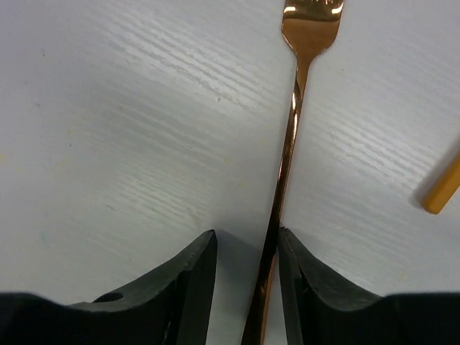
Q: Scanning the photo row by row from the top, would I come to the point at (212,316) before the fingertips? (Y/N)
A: N
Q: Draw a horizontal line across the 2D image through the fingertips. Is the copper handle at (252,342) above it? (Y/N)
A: N
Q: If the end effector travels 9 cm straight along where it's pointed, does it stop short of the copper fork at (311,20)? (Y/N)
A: N
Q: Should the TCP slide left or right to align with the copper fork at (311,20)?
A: right
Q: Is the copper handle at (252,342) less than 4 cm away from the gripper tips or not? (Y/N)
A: N
